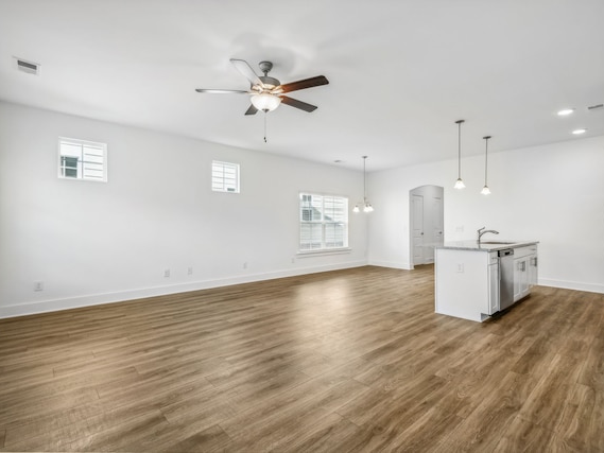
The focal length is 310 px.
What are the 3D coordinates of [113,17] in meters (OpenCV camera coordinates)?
(-1.48, -1.64, 2.38)

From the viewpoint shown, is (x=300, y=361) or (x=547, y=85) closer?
(x=300, y=361)

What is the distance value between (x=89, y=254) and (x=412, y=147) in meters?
6.14

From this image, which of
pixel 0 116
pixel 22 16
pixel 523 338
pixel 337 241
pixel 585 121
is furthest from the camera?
pixel 337 241

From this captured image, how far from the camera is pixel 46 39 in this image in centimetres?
266

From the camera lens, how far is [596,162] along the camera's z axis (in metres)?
5.60

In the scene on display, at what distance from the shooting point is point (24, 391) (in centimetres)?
226

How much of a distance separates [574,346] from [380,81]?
3426 mm

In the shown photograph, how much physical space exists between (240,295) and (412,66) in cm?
421

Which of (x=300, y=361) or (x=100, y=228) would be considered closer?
(x=300, y=361)

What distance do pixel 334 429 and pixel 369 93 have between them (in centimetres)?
348

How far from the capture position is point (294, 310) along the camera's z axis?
175 inches

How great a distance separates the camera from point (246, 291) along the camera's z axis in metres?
5.69

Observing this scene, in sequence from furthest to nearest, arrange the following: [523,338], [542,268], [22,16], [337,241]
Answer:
[337,241]
[542,268]
[523,338]
[22,16]

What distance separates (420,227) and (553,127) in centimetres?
466

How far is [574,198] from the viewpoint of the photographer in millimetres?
5799

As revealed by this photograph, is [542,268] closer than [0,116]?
No

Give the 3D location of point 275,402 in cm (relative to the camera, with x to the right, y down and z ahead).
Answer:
(-19, 123, 215)

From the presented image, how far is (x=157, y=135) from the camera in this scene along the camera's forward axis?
528 cm

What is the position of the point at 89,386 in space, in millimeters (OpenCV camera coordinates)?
(-1640, 1237, 2342)

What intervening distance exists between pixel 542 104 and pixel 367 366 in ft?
13.5

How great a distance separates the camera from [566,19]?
8.03 feet

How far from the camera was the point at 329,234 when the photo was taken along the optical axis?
834cm
